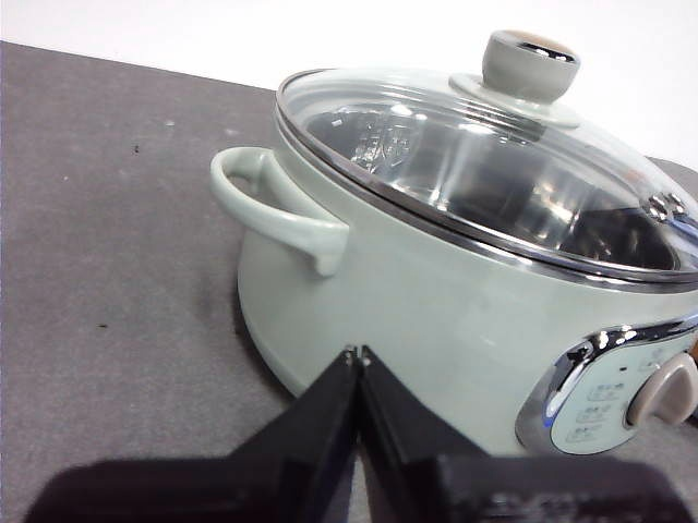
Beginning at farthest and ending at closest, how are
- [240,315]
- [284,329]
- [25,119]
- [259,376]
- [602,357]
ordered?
1. [25,119]
2. [240,315]
3. [259,376]
4. [284,329]
5. [602,357]

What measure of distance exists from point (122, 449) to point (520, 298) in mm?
183

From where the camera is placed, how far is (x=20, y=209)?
34.3cm

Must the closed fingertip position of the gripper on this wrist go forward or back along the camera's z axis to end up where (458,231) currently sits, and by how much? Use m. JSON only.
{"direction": "forward", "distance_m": 0.044}

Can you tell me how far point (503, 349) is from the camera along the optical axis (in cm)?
19.2

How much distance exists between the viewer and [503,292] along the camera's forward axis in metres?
0.18

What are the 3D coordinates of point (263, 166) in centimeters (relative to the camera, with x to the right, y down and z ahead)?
(-4.4, -4.5, 23.2)

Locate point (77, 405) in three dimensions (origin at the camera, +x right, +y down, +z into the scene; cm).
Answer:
(-13.1, 6.8, 23.4)

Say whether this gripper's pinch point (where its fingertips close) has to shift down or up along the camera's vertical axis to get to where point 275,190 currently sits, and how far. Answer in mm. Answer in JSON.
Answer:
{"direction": "up", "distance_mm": 59}

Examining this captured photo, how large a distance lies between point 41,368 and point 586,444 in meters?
0.26

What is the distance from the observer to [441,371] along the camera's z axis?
200 millimetres

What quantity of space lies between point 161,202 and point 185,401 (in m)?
0.20

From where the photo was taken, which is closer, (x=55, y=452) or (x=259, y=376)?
(x=55, y=452)

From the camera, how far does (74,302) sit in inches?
11.24

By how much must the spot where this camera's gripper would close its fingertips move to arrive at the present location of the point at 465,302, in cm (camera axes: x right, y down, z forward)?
(4.1, -1.2, 5.3)

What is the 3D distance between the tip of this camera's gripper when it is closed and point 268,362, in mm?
134

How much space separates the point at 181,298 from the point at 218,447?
0.11 m

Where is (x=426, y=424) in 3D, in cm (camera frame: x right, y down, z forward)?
(1.3, 2.9, 8.9)

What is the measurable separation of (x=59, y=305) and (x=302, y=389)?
0.15 metres

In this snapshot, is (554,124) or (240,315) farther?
(240,315)

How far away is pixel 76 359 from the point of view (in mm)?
254

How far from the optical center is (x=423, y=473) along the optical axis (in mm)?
60

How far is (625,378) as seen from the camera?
20.8cm

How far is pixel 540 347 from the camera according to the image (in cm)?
19.1

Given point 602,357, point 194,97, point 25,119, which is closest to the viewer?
point 602,357

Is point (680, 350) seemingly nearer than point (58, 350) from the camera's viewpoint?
Yes
